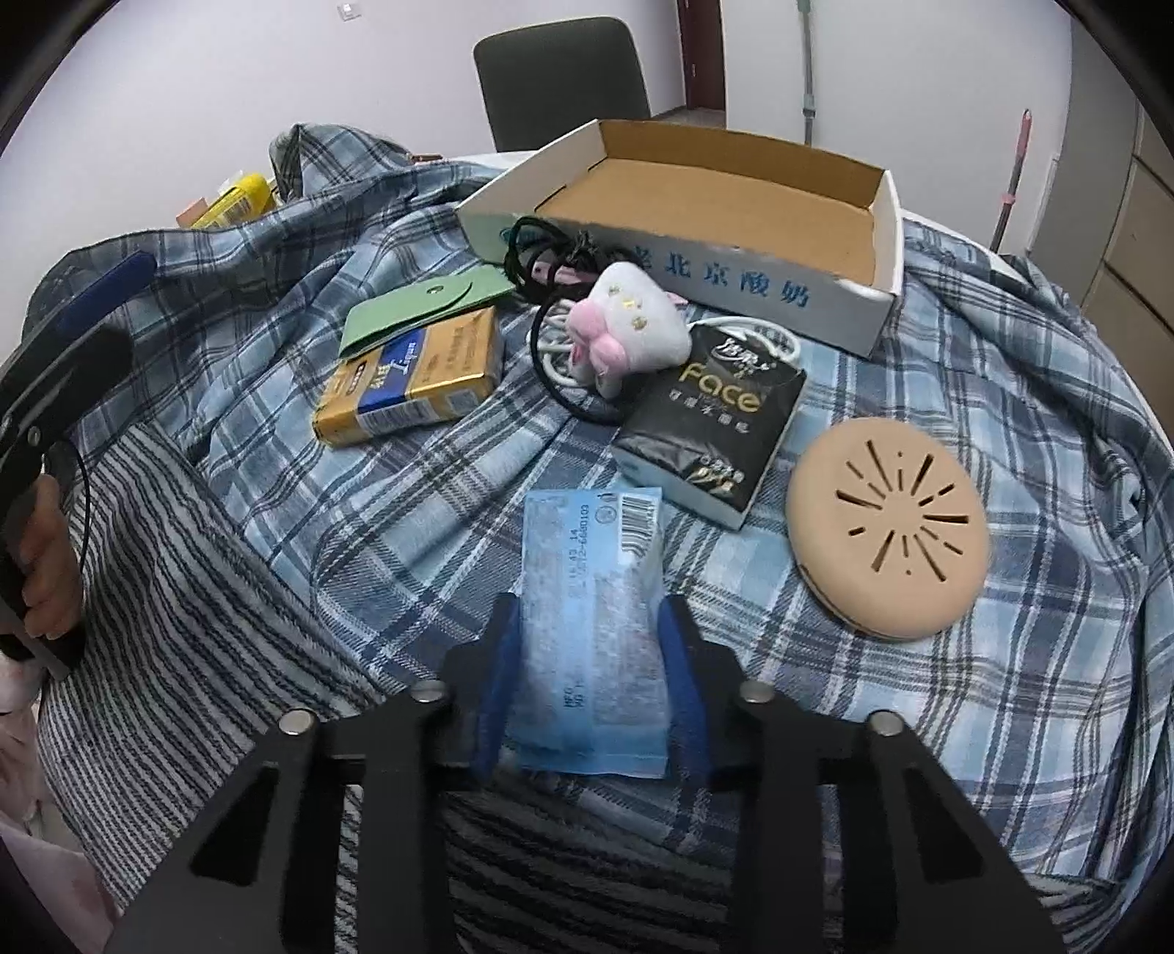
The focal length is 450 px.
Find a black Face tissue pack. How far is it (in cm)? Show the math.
Pixel: (706, 425)
Edge pixels: (644, 390), (774, 452)
Span in pixels = √((774 - 644)² + (452 - 390)²) = 144 px
Real span ≈ 4.8 cm
Distance = focal length · real span / span in pixels = 450 · 4.8 / 144 = 15.0 cm
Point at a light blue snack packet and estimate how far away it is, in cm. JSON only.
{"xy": [593, 697], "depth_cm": 10.0}
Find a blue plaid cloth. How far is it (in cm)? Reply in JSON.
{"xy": [271, 289], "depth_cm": 27.9}
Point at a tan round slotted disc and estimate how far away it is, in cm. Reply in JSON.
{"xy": [886, 521], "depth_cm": 12.2}
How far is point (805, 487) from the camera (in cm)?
13.2
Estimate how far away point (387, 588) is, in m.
0.141
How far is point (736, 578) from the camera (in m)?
0.136
